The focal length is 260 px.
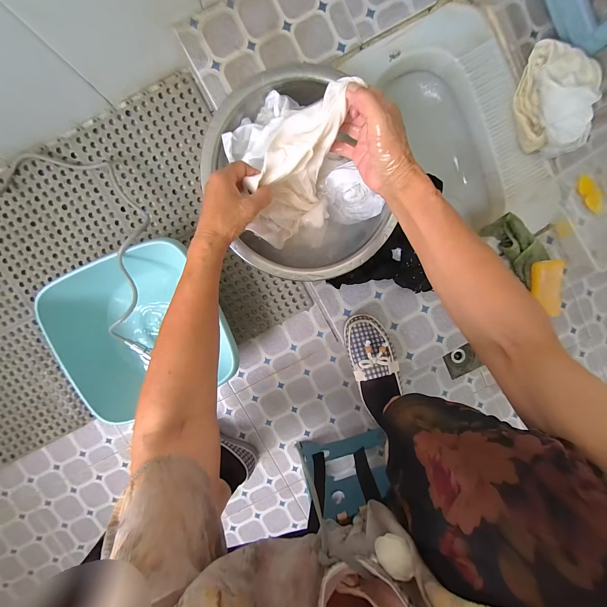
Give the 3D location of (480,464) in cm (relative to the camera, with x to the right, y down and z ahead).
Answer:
(10.6, 9.6, 15.5)

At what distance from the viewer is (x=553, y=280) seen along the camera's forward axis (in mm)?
517

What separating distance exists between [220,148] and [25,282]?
1.887 feet

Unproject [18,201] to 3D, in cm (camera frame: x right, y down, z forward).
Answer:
(-62.3, -22.4, 56.8)

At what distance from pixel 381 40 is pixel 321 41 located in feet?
0.39

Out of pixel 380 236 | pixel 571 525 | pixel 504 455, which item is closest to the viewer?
pixel 571 525

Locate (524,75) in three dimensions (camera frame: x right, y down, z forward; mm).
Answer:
(432, -447, 508)

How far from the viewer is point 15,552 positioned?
0.71 metres

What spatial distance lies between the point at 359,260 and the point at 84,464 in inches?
34.43

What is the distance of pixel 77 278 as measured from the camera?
52.3 centimetres

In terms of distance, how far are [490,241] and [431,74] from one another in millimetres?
370

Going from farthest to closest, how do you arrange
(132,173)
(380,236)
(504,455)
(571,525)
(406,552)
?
(132,173) → (380,236) → (406,552) → (504,455) → (571,525)

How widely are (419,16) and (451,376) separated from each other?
30.97 inches

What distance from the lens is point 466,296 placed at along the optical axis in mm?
287

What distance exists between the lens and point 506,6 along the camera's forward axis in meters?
0.51

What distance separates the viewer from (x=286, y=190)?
1.342 feet

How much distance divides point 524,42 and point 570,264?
457 mm

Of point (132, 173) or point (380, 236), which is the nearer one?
point (380, 236)

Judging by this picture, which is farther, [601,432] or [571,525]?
[601,432]

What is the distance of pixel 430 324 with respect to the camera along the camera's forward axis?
55.3 cm

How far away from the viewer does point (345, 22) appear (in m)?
0.48

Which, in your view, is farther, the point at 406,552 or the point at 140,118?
the point at 140,118

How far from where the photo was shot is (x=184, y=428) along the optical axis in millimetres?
259
